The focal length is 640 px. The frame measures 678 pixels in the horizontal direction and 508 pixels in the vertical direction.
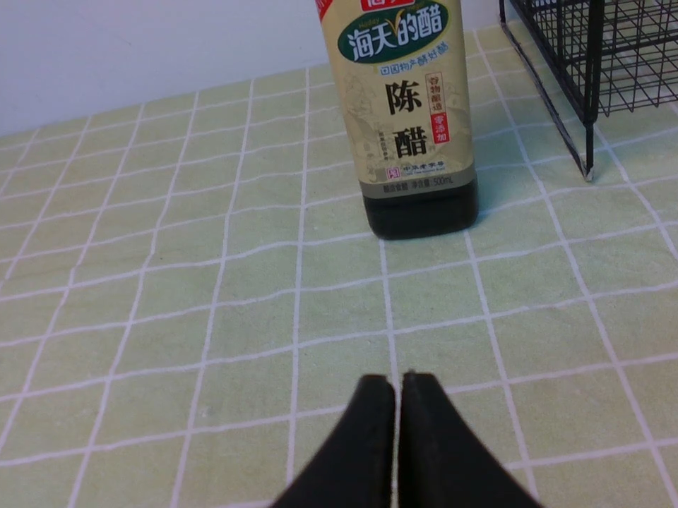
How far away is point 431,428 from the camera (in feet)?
0.299

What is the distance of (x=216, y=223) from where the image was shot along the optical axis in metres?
0.423

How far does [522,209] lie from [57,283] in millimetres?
286

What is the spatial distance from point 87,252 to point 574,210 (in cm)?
30.5

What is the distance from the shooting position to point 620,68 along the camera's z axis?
0.455m

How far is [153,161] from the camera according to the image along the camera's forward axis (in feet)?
1.657

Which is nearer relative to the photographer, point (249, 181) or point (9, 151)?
point (249, 181)

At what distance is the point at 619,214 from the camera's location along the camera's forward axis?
1.128ft

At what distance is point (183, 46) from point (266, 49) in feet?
0.225

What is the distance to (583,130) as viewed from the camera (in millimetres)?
412

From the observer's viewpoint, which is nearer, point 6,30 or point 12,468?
point 12,468

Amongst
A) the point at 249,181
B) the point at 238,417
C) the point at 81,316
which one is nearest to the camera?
the point at 238,417

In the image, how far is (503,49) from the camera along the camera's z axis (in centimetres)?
53.3

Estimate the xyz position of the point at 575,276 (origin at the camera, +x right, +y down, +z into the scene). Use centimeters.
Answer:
(12.0, 1.2, 31.7)

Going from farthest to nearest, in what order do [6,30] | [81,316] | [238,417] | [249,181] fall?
[6,30] → [249,181] → [81,316] → [238,417]

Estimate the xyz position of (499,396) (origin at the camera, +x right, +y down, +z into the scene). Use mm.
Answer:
(70, 62, 274)

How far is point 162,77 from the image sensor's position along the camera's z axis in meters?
0.571

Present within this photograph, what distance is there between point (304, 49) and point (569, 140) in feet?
0.847

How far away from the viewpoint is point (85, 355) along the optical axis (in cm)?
35.1

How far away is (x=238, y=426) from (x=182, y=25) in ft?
1.231

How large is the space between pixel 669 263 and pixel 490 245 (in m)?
0.091

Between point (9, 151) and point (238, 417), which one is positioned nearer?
point (238, 417)

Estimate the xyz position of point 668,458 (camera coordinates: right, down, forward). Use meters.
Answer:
(0.126, 0.078, 0.236)
